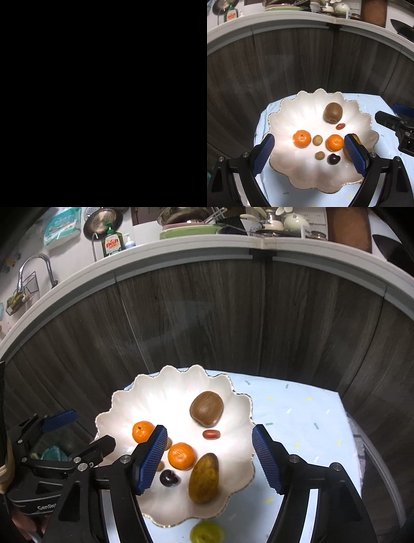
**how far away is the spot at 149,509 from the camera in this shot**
Approximately 6.3 inches.

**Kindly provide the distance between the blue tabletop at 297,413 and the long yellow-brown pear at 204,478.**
Approximately 8.8 inches.

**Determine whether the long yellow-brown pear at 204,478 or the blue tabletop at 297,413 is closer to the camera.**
The long yellow-brown pear.

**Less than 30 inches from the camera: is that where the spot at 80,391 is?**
Yes.

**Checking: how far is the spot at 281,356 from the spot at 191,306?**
Approximately 13.8 inches.

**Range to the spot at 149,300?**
Approximately 13.9 inches.

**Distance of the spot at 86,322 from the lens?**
Approximately 12.0 inches.

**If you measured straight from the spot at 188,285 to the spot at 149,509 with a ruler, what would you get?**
Approximately 19.2 inches.

